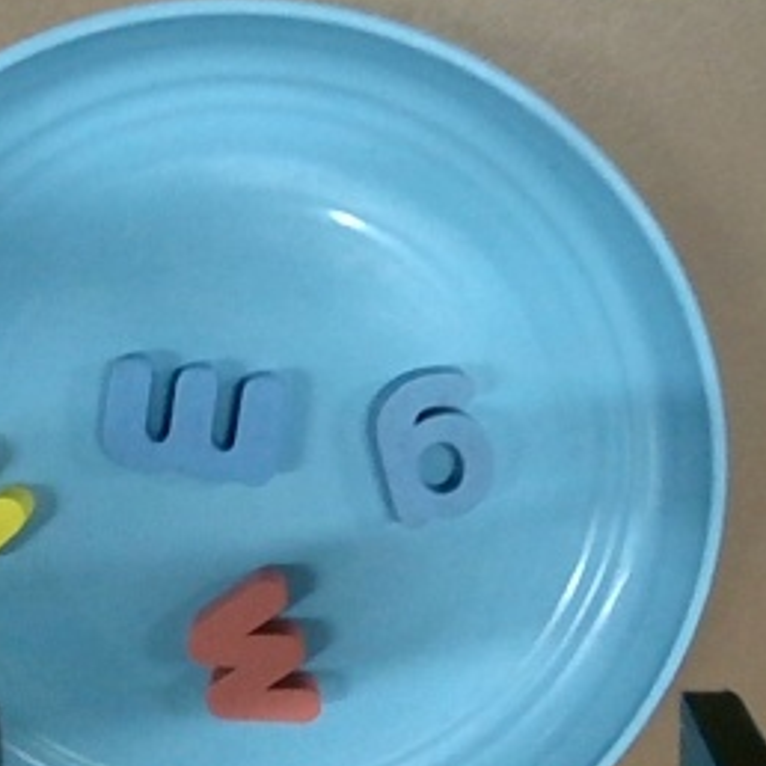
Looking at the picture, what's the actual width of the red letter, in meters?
about 0.023 metres
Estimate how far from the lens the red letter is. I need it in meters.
about 0.248 metres
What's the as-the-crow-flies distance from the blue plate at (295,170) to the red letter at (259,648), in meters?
about 0.103 metres
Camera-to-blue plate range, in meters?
about 0.239 metres
